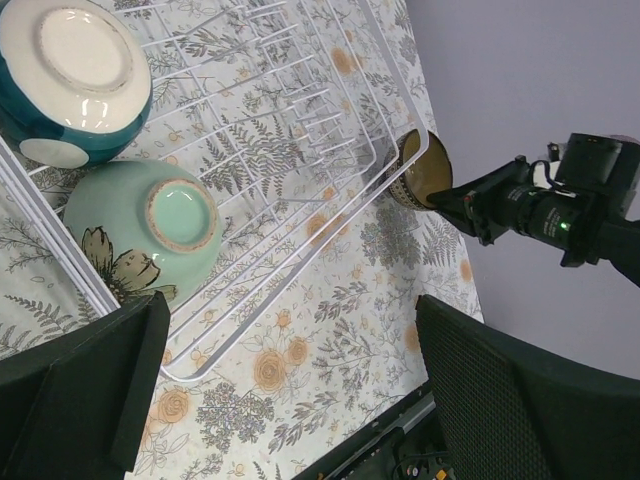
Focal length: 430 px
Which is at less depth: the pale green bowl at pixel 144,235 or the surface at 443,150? The pale green bowl at pixel 144,235.
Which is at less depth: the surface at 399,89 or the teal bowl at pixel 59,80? The teal bowl at pixel 59,80.
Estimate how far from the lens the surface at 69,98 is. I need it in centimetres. 24.6cm.
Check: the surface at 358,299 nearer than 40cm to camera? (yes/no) No.
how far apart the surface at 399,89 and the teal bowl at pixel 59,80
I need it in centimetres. 57.3cm.
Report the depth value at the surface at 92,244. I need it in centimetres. 27.5cm.
